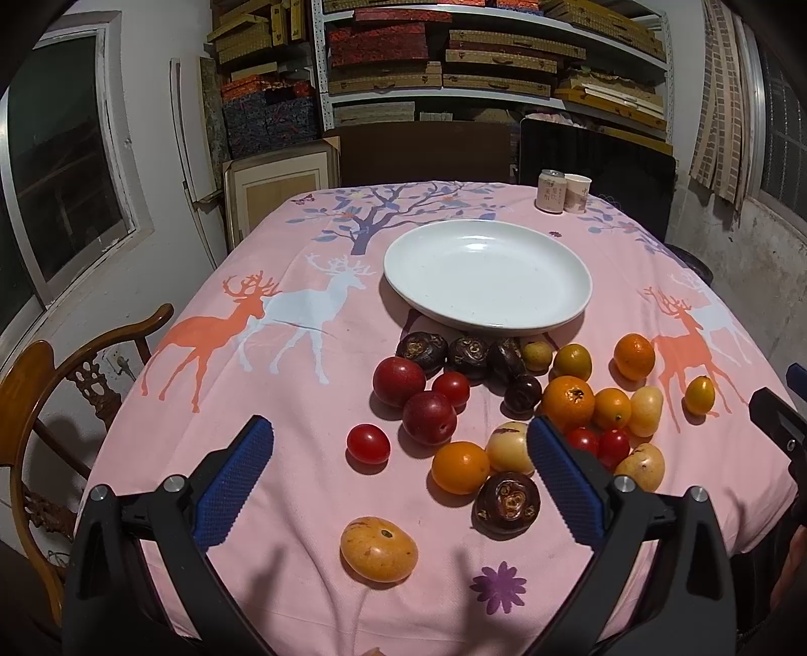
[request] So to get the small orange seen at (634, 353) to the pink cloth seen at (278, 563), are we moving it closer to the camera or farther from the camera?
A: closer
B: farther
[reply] A
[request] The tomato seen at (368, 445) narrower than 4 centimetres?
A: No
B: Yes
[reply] B
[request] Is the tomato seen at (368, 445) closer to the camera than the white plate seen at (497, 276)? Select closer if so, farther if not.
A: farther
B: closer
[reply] B
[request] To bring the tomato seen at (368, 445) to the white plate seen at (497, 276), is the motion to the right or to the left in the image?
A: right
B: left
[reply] A
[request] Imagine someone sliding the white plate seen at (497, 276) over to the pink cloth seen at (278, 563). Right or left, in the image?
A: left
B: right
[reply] A
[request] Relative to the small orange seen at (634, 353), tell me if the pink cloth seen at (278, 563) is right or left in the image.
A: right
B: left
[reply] B
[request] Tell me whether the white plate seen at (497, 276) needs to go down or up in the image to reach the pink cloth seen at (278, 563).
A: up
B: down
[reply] B
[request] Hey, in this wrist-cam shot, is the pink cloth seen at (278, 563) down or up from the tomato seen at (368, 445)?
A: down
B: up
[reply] A
